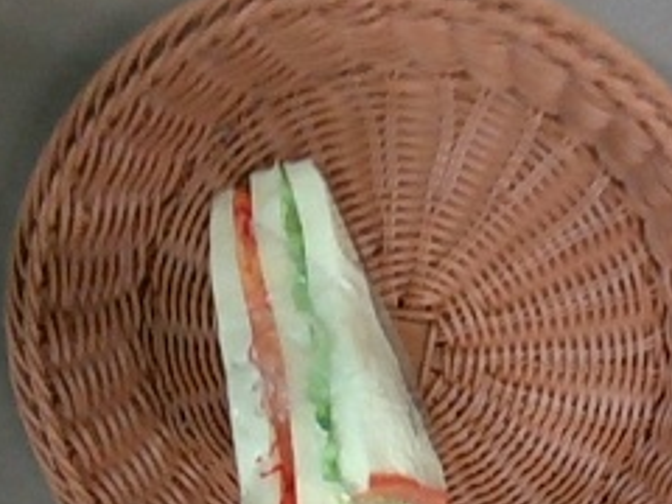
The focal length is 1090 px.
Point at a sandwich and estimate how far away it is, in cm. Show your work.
Position in the image: (315, 362)
Edges: (224, 377), (389, 335)
Size in the image = sqrt((389 - 224)^2 + (377 - 335)^2) = 170 px
Physical size: about 6.3 cm
Distance from the camera = focal length * physical size / size in the image = 1090 * 6.3 / 170 = 40.4 cm
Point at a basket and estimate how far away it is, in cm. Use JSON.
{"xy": [595, 357], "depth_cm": 43.2}
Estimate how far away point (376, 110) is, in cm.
41.6
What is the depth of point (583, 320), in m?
0.428
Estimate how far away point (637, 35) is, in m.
0.408
